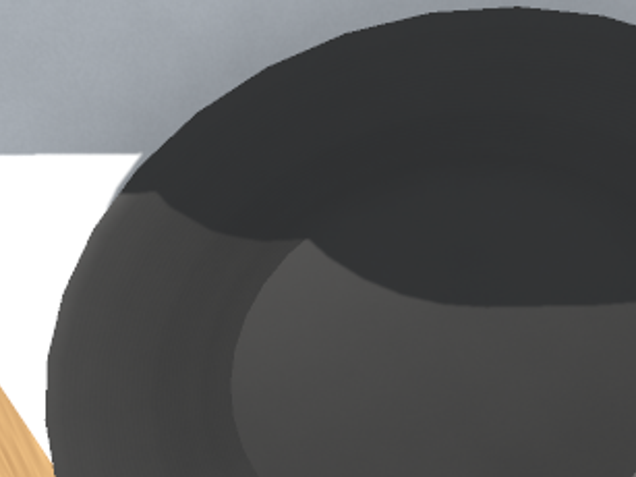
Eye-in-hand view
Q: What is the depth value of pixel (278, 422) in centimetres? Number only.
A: 24.9
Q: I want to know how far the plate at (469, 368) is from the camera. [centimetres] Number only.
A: 24.6
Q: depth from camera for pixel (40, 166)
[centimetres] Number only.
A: 22.7
